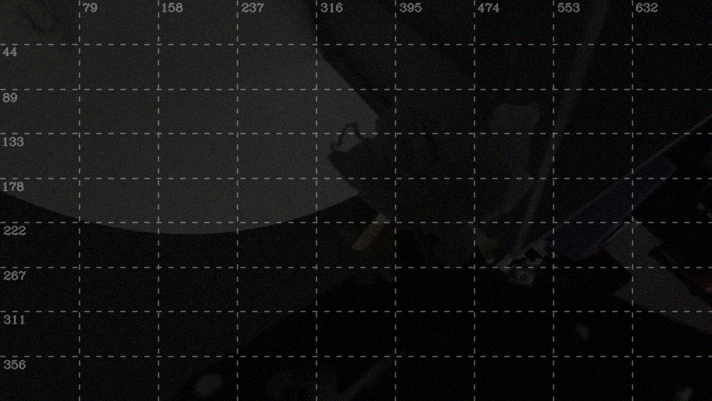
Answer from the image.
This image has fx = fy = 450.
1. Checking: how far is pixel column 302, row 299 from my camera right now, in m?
It's roughly 3.11 meters from the lens.
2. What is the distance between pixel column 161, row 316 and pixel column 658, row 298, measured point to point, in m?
It's about 2.92 meters.
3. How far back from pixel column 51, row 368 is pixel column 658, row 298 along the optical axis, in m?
Close to 0.75 meters.
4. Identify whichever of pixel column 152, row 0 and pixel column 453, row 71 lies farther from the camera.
I'd go with pixel column 152, row 0.
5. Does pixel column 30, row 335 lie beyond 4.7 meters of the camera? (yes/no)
No.
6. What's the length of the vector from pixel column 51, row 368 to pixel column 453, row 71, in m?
Close to 2.47 meters.
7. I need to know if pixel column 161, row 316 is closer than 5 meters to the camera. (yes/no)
Yes.
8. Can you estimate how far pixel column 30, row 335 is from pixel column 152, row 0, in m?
Around 1.95 meters.
